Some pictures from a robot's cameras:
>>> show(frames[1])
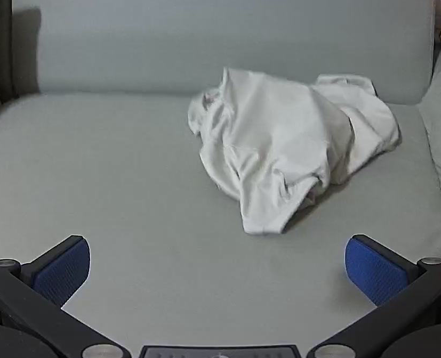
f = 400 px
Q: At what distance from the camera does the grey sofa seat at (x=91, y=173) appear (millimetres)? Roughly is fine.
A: I'd estimate 563 mm.
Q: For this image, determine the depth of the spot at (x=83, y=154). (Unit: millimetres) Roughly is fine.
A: 599 mm, roughly.
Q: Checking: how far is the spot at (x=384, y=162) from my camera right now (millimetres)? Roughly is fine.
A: Roughly 554 mm from the viewpoint.
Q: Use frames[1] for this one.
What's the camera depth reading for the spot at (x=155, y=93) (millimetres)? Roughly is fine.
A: 724 mm or so.
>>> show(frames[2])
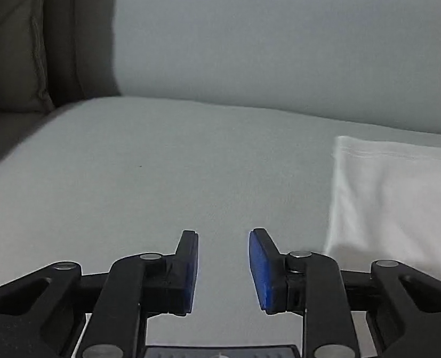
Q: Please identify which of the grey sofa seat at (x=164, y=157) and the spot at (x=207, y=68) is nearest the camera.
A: The grey sofa seat at (x=164, y=157) is nearer.
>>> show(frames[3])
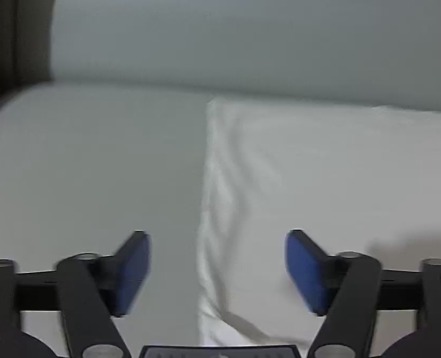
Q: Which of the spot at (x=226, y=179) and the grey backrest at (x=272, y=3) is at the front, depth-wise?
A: the spot at (x=226, y=179)
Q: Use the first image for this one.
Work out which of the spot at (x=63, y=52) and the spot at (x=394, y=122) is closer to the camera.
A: The spot at (x=394, y=122) is the nearer one.
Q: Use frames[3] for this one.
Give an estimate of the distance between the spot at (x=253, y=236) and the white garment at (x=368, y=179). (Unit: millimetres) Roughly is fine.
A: It comes to 146 mm.
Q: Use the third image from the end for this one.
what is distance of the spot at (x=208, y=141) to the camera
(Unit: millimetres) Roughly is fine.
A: Its depth is about 593 mm.
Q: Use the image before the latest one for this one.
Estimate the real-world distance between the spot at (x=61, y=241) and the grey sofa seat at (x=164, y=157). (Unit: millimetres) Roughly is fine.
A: Looks like 109 mm.
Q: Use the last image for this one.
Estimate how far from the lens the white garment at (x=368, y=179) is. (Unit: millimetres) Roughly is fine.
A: That's 403 mm.
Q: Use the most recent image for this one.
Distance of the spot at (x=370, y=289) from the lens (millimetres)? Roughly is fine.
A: Maybe 84 mm.
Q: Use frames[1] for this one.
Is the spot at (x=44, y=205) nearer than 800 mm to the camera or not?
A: Yes
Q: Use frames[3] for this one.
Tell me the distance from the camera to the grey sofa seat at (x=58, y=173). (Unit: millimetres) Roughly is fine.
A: 423 mm.
